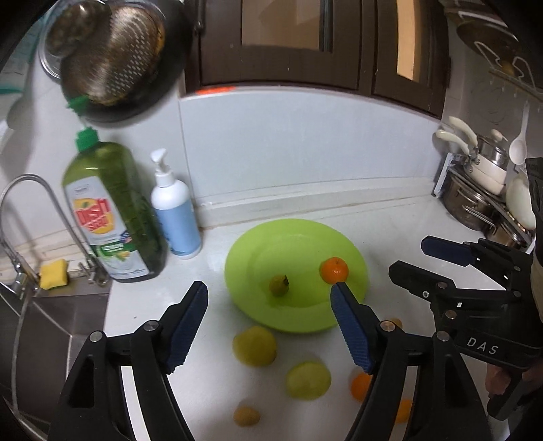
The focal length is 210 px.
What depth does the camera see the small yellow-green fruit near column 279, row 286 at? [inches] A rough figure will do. Approximately 11 inches.
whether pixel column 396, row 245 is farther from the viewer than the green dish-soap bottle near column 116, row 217 yep
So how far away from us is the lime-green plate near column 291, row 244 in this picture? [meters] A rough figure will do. Looks like 0.36 meters.
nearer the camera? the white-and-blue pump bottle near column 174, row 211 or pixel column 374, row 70 The white-and-blue pump bottle near column 174, row 211 is closer.
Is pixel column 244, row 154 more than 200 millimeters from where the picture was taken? yep
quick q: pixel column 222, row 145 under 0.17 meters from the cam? nope
